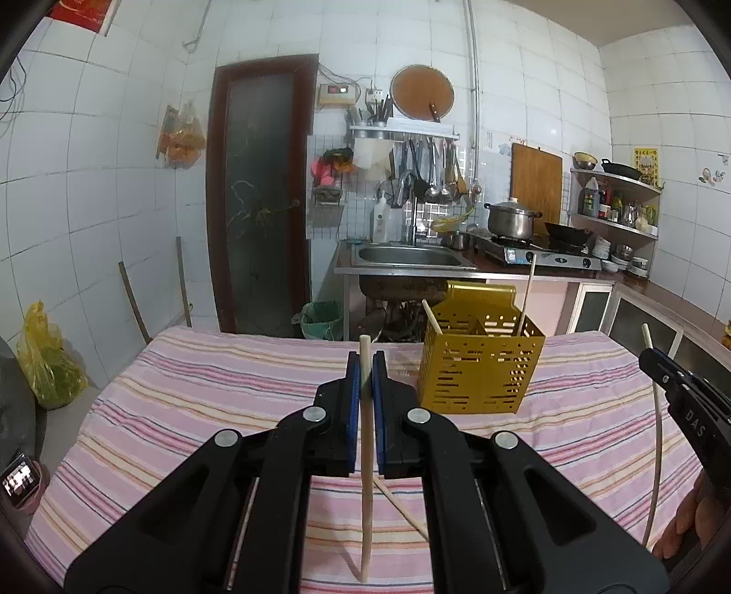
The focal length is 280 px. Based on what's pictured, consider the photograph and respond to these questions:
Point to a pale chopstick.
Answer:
[366,457]

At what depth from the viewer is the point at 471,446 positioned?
64mm

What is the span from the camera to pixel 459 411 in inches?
13.80

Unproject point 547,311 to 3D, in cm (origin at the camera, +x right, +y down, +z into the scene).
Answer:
(93.4, 10.5, 123.0)

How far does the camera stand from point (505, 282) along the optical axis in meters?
1.11

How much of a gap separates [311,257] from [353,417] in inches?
61.94

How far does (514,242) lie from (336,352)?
3.750 ft

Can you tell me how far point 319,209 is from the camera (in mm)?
1513

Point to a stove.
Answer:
(539, 258)

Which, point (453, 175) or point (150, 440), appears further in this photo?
point (453, 175)

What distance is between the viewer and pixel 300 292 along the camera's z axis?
168.3 cm

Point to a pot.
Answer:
[510,219]

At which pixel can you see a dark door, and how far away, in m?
(261, 192), 1.479 m

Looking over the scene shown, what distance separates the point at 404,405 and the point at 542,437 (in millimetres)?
344

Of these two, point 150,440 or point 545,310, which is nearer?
point 150,440

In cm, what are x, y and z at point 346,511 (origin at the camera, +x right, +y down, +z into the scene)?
(-1.8, 21.5, 21.3)

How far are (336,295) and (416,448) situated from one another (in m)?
1.62

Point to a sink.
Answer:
[411,258]

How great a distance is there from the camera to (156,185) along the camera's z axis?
3.918 ft

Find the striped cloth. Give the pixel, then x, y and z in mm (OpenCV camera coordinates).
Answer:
(183, 411), at (-249, 165, 302)

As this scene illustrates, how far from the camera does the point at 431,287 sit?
1.16 metres

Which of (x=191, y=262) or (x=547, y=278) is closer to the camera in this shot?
(x=547, y=278)

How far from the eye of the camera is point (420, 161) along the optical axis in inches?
54.15
